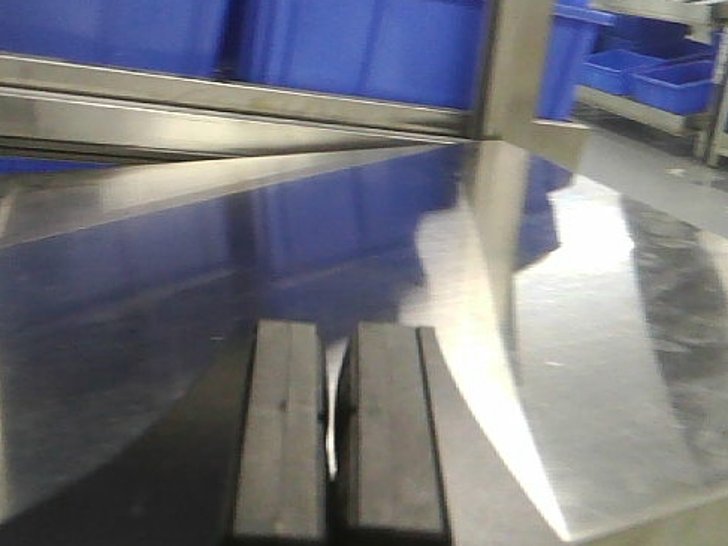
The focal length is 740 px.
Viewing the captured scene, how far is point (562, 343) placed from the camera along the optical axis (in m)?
0.453

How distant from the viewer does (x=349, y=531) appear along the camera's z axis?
0.258 ft

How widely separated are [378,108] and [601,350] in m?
0.470

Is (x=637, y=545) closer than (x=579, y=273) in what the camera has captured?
Yes

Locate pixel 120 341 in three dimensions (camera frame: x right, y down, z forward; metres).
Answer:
(-0.130, 0.037, 0.393)

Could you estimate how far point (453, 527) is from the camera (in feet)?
0.250

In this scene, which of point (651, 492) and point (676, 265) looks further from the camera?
point (676, 265)

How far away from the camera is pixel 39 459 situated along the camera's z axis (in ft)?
1.003

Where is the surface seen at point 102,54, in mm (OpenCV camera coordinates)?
(-280, -233, 762)

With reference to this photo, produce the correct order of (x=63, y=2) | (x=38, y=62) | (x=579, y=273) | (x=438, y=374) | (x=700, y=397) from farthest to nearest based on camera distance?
(x=63, y=2) → (x=38, y=62) → (x=579, y=273) → (x=700, y=397) → (x=438, y=374)

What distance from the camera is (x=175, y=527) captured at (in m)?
0.069

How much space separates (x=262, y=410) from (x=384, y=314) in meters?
0.367

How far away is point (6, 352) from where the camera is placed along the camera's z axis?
1.230ft

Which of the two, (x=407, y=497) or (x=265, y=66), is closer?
(x=407, y=497)

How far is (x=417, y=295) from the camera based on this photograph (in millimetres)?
491

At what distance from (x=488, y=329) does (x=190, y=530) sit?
40.0 cm

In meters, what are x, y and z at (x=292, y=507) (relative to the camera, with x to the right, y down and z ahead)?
(-0.008, 0.024, 0.079)

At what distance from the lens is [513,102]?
34.06 inches

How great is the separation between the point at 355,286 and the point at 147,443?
0.406 metres

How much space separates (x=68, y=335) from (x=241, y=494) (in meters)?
0.347

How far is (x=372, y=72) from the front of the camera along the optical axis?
846 millimetres

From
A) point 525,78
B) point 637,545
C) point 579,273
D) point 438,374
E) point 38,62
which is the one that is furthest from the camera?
point 525,78

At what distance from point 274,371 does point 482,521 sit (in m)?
0.036
